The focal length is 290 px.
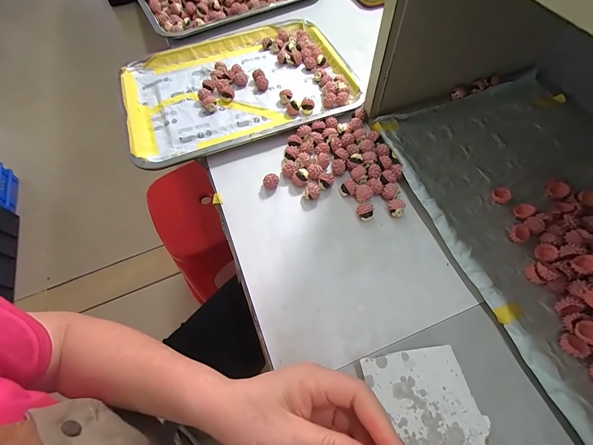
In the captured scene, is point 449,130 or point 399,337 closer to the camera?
point 399,337

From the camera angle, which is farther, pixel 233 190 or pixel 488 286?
pixel 233 190

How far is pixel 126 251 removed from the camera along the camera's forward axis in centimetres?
159.6

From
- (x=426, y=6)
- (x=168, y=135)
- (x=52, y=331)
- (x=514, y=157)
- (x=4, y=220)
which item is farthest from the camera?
(x=4, y=220)

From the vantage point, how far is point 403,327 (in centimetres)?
28.6

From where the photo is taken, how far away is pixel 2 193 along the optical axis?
5.228ft

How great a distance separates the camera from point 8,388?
20.6 centimetres

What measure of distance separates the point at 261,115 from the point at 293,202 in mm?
165

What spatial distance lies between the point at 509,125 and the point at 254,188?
369 millimetres

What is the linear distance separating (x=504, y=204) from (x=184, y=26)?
67.1 cm

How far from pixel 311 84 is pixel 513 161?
313 mm

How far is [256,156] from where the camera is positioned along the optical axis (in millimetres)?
404

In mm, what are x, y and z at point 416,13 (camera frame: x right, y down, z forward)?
(135, -234, 322)

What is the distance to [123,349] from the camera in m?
0.28

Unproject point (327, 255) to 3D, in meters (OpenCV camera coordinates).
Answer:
(0.035, 0.038, 0.325)

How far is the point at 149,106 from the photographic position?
1.553 ft

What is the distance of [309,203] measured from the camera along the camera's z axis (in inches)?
14.14

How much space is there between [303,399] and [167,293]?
112.3cm

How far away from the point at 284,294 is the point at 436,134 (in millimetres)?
303

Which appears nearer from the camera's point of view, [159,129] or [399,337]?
[399,337]

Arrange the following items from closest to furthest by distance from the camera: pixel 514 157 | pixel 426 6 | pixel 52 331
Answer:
pixel 52 331, pixel 426 6, pixel 514 157

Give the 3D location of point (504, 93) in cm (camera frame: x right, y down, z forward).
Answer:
(31.0, -19.2, 42.7)

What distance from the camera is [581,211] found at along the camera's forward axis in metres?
0.32
